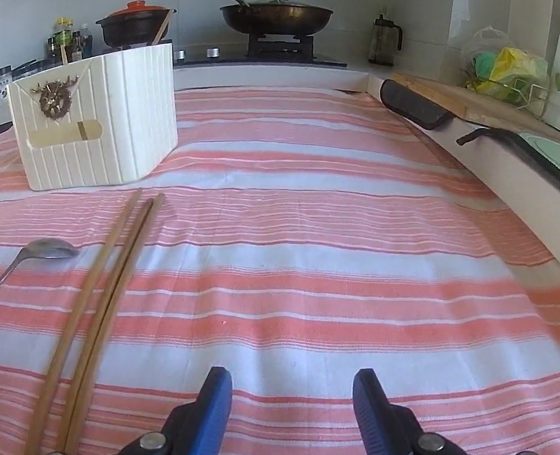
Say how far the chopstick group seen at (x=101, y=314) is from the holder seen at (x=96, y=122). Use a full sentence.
The direct distance between the chopstick group seen at (x=101, y=314) and the holder seen at (x=96, y=122) works out to 18.9 cm.
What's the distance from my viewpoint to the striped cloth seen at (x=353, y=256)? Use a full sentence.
The striped cloth seen at (x=353, y=256) has a depth from the camera of 21.4 cm.
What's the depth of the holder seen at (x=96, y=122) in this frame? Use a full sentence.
The range from the camera to the holder seen at (x=96, y=122) is 26.8 cm.
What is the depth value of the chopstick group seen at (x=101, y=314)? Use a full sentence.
The range from the camera to the chopstick group seen at (x=101, y=314) is 16.4 cm.
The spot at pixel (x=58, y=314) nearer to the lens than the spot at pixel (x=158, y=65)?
yes
